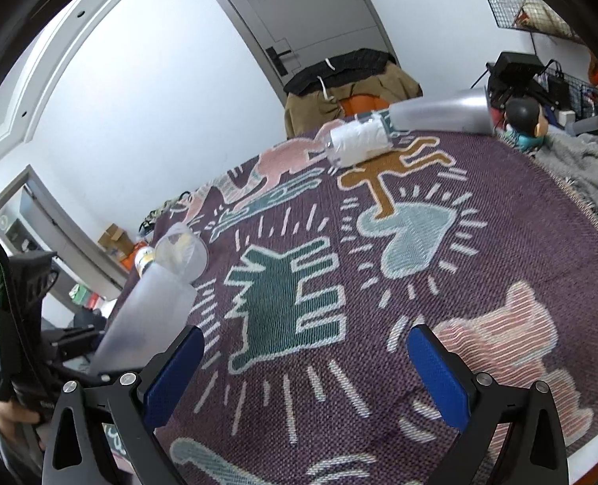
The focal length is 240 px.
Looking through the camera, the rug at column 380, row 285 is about 20.3 cm away.
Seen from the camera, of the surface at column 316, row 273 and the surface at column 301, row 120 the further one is the surface at column 301, row 120.
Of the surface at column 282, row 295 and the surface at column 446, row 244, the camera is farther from the surface at column 282, row 295.
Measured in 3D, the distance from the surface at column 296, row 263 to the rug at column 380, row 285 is 10.5 cm.
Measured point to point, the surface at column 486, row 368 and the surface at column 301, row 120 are 103.5 cm apart.
